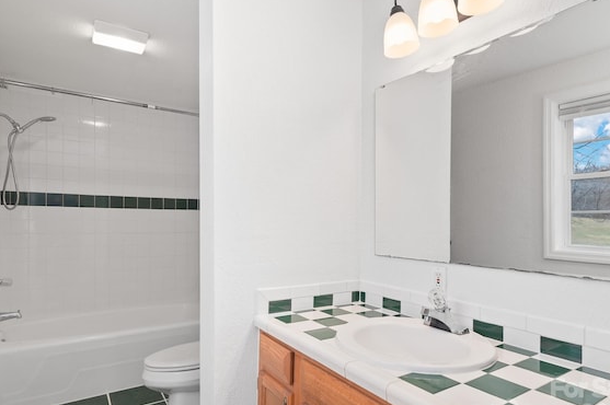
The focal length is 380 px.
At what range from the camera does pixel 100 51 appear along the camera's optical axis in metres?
2.45

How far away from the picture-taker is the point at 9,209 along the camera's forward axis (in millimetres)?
2908

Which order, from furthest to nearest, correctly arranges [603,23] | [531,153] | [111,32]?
1. [111,32]
2. [531,153]
3. [603,23]

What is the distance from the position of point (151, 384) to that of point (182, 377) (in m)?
0.18

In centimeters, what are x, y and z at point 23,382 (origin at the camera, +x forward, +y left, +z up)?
(246, 179, -115)

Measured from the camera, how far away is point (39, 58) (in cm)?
257

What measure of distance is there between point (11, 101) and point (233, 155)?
252cm

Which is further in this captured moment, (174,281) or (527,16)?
(174,281)

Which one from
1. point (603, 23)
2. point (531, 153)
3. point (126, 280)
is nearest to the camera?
point (603, 23)

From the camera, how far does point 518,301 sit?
121 cm

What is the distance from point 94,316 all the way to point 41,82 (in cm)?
196

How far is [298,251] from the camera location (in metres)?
1.72

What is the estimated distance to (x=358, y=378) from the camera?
1000 millimetres

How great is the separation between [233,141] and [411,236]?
84cm

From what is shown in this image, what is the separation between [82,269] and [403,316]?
2.89 m

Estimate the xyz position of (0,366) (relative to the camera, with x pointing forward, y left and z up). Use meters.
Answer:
(2.40, 1.88, -1.01)

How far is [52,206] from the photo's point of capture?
3.19 meters

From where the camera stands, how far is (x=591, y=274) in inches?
40.6

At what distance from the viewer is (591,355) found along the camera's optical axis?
1.01 metres

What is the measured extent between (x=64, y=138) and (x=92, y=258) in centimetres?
104

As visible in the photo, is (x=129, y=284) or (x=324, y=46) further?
(x=129, y=284)

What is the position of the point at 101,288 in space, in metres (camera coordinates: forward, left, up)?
(3.38, 1.78, -0.75)

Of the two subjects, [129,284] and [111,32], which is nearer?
[111,32]
